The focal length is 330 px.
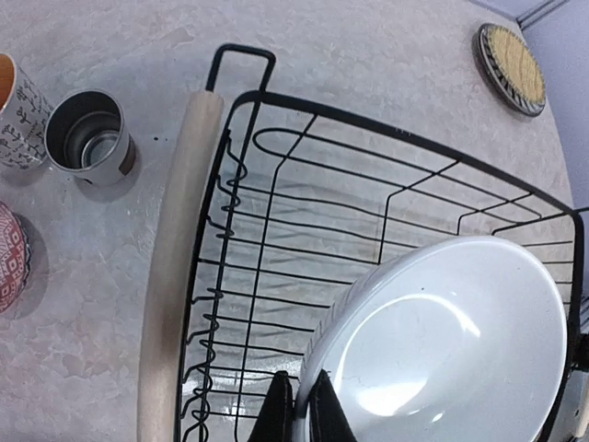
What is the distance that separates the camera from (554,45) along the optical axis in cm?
55.2

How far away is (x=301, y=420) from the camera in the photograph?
0.253 ft

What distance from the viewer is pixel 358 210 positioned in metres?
0.381

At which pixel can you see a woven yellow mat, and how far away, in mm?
(511,69), 482 mm

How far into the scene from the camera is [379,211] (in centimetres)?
38.9

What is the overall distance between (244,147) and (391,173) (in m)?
0.189

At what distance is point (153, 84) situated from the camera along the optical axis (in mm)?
330

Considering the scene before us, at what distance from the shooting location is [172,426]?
131mm

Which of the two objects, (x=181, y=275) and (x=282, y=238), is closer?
(x=181, y=275)

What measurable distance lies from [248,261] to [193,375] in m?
0.138

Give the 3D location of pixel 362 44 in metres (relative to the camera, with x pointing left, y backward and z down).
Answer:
(-0.097, -0.417, -0.256)

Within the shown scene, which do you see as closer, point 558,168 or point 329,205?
point 329,205

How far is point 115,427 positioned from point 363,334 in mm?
328

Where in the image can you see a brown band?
(127, 157)

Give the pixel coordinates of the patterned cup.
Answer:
(17, 110)

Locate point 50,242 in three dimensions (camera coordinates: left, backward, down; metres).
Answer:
(0.264, -0.281, 0.022)

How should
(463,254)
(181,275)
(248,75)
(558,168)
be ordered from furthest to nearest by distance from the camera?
1. (558,168)
2. (248,75)
3. (181,275)
4. (463,254)

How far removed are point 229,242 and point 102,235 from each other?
13.8cm

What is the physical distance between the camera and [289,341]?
0.339m

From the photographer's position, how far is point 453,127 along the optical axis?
445 mm
